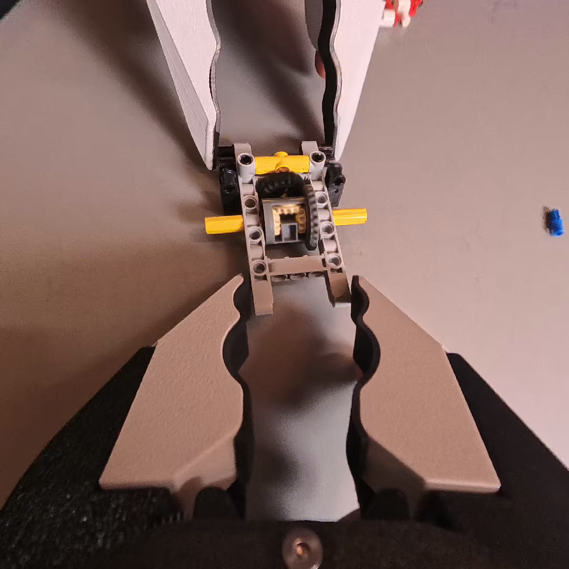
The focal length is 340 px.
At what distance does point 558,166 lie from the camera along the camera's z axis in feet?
0.672

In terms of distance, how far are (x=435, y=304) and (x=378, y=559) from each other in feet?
0.466

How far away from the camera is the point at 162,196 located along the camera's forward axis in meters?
0.171

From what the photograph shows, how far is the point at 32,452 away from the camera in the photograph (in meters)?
0.133

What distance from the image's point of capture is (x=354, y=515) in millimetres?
136

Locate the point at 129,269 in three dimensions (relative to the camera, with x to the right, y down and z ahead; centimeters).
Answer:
(-6.8, -0.5, 15.9)

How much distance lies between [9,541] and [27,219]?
144 millimetres

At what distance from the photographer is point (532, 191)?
0.197 metres

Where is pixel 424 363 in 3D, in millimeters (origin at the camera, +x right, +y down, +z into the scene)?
(36, 21, 85)

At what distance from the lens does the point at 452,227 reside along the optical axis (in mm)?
184

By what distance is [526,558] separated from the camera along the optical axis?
4.7 cm

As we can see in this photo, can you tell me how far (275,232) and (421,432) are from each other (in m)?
0.106

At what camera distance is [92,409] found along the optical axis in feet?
0.251

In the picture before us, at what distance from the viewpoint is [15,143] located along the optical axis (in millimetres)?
171

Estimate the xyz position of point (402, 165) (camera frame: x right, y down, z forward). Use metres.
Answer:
(0.066, -0.065, 0.192)

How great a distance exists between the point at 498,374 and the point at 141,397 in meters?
0.162
